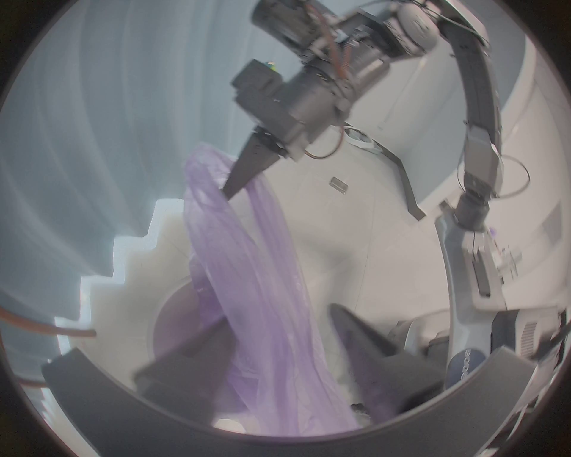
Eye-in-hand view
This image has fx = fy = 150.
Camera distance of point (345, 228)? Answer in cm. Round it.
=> Its depth is about 70 cm.
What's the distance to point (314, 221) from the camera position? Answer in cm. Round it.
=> Somewhere near 67 cm.
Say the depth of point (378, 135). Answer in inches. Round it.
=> The depth is 61 in.
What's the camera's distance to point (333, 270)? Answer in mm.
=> 561 mm from the camera.
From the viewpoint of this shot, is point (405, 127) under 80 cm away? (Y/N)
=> N
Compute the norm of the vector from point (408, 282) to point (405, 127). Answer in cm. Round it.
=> I'd say 182 cm.
